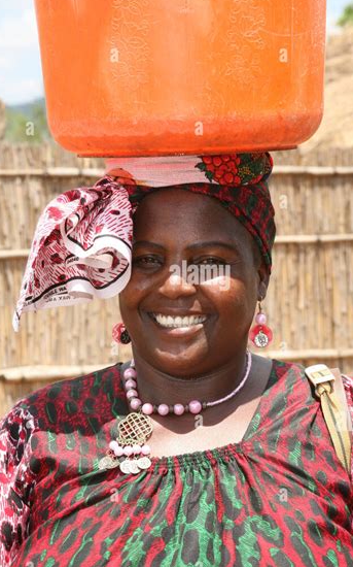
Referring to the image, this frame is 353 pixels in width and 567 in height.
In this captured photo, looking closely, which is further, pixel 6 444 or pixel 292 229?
pixel 292 229

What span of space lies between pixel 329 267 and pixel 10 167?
2003mm

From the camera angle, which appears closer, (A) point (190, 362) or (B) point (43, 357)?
(A) point (190, 362)

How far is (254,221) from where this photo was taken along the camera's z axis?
2294 mm

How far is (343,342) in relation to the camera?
6.54 meters

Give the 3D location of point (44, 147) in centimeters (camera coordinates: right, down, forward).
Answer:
(-74, -76, 600)

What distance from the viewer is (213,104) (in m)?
1.97

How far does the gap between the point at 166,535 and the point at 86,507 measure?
198mm

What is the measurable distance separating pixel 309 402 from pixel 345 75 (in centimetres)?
1205

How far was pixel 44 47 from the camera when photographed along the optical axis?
6.99 ft

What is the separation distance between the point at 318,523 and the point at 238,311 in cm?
47

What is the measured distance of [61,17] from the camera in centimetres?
205

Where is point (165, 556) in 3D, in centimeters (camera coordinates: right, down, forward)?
(-2, 53, 207)

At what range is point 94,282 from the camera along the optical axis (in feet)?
7.33

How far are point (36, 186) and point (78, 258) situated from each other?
3890mm

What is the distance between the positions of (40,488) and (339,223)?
4513 millimetres

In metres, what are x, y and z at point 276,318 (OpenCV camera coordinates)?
(0.60, 0.21, 6.38)

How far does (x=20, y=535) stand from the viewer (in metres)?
2.29

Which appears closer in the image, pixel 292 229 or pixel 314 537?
pixel 314 537

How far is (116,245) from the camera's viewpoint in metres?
2.14

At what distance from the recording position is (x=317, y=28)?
83.0 inches
